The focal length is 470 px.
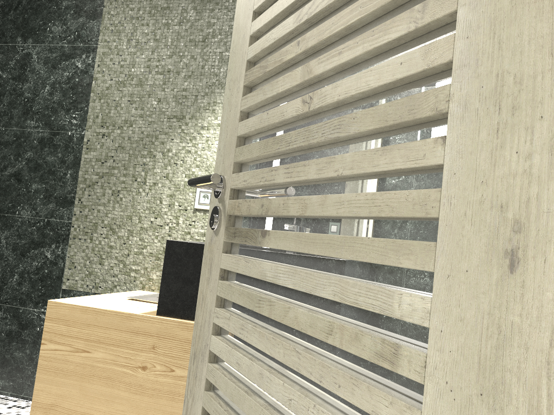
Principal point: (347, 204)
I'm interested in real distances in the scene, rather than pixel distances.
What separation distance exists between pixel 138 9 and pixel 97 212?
1271 millimetres

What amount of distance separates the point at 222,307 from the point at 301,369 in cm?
44

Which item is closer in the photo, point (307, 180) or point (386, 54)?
point (386, 54)

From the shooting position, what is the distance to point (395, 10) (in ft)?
2.41

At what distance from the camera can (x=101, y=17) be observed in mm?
2982

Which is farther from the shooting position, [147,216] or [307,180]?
[147,216]

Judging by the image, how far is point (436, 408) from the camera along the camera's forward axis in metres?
0.53

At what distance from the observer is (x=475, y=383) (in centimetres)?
49

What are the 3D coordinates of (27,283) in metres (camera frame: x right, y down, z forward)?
(-1.95, 0.48, 2.88)

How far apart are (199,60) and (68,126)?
37.5 inches

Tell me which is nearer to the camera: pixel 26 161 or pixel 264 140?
pixel 264 140

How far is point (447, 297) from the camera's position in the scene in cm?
54

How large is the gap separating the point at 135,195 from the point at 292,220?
219 centimetres

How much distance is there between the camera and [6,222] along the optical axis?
9.72 feet

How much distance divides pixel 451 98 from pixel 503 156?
4.5 inches

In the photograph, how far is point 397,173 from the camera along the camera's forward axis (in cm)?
68

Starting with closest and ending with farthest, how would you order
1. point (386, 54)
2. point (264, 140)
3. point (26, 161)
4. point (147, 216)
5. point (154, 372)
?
point (386, 54)
point (264, 140)
point (154, 372)
point (147, 216)
point (26, 161)

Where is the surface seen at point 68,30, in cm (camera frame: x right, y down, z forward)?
(-178, -111, 302)

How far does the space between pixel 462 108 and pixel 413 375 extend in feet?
1.06

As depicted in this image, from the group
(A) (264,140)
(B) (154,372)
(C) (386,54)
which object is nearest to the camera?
(C) (386,54)

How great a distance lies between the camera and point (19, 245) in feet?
9.59

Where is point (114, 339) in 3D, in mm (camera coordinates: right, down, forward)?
(-987, 573, 2002)

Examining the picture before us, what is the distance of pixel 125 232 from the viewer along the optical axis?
2.77 m
